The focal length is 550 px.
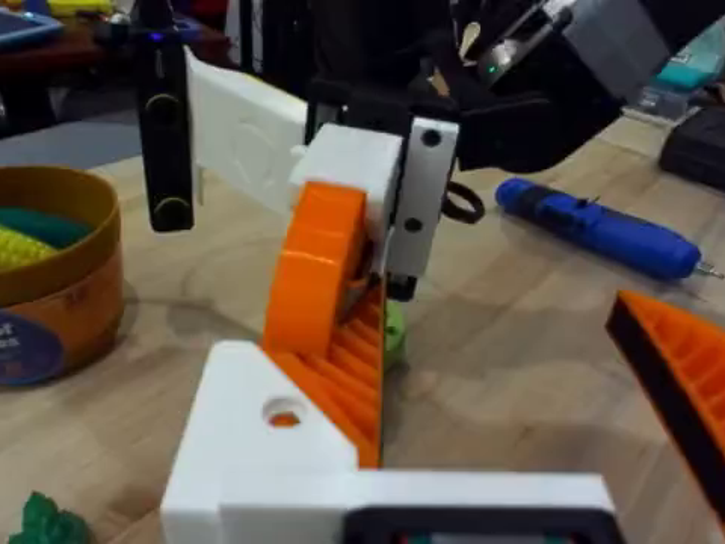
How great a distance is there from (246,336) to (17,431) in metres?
0.152

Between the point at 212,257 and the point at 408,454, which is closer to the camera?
the point at 408,454

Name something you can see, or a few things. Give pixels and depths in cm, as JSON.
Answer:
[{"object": "holder", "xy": [85, 295], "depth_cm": 32.8}]

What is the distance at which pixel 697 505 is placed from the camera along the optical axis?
0.322 m

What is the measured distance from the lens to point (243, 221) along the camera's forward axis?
0.530m

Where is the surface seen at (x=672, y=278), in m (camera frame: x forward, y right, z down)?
(0.495, 0.277, 0.006)

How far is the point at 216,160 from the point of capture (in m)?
0.289

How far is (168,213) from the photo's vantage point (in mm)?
310

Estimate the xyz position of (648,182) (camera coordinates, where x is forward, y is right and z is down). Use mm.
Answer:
(690, 356, -112)

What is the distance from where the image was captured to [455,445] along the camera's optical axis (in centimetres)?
34.2

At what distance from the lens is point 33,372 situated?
335 millimetres

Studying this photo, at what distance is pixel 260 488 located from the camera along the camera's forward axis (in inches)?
2.59

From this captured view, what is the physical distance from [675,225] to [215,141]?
20.51 inches

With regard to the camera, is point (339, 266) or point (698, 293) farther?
point (698, 293)

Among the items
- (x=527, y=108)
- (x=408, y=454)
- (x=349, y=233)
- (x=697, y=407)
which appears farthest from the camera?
(x=408, y=454)

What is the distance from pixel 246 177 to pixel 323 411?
209mm

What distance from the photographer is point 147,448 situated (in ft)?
1.054

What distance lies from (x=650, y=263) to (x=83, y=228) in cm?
46.7
